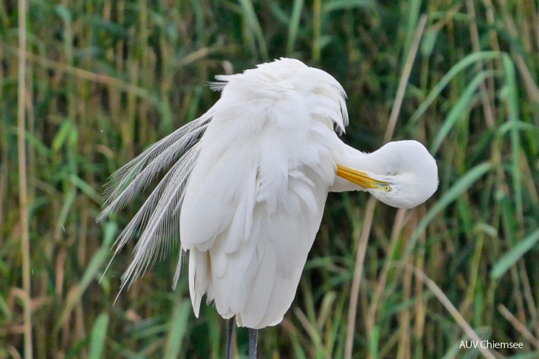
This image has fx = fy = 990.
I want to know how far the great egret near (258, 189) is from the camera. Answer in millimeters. Approximately 1880 millimeters.
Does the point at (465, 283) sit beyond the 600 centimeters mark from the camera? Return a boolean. False
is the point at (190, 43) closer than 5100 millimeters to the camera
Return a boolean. True
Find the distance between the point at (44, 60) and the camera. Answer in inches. Approximately 98.0 inches.
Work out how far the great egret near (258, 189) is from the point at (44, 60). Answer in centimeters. Approximately 87.5 centimeters.
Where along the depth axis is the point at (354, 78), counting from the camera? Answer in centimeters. Approximately 253.4 centimeters.
